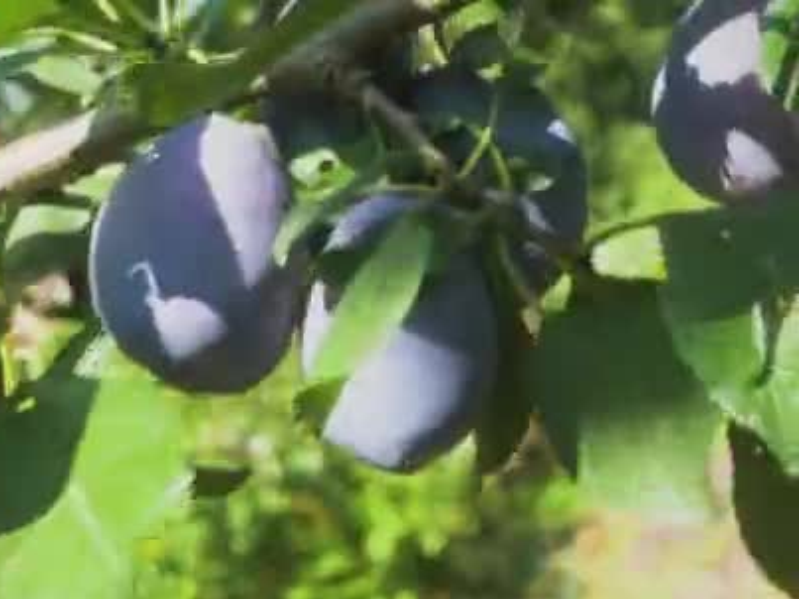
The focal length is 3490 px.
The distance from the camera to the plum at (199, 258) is 56.2cm.
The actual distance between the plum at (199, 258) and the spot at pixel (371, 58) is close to 5.2cm.
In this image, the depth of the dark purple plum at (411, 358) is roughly 55.3cm.
